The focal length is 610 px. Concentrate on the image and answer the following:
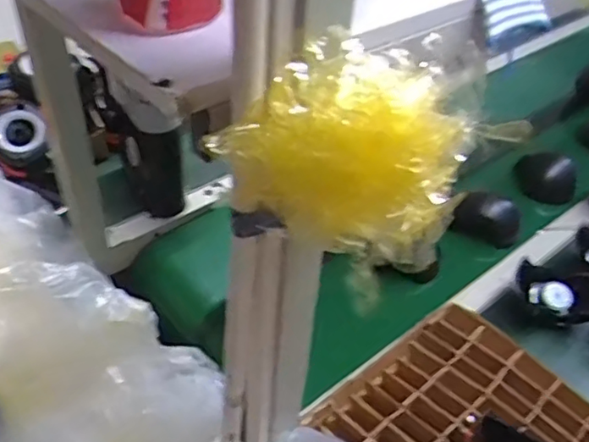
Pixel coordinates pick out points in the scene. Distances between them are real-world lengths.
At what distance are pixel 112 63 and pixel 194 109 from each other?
0.236 ft

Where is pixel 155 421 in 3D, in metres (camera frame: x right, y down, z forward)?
(-0.154, 0.221, 0.670)

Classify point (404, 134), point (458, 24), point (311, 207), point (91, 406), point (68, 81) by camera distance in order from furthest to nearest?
1. point (68, 81)
2. point (91, 406)
3. point (458, 24)
4. point (311, 207)
5. point (404, 134)

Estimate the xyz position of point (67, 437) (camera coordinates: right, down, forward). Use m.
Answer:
(-0.246, 0.234, 0.657)

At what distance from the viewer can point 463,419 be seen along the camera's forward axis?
711 millimetres

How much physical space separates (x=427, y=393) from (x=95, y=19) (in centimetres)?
56.2

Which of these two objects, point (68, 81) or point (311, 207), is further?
point (68, 81)

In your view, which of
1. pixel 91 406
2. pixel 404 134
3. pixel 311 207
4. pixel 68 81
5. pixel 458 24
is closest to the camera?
pixel 404 134

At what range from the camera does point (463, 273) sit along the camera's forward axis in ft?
3.501

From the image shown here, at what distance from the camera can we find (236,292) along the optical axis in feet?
1.591

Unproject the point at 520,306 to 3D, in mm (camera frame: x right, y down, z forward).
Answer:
(336, 126, 901)

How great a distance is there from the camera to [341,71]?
34.0 cm

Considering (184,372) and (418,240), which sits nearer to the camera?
(418,240)

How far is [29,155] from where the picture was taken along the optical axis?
97.7 centimetres

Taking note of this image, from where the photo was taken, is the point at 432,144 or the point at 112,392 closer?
the point at 432,144

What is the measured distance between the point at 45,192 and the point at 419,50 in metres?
0.786

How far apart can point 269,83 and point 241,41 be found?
0.099 ft

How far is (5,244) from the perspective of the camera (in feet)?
2.590

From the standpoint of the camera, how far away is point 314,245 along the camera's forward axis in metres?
0.400

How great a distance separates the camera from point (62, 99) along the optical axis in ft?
2.445

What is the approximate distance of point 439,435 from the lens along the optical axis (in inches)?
27.40

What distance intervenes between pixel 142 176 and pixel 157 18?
65.0cm

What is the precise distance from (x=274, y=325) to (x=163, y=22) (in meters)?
0.260
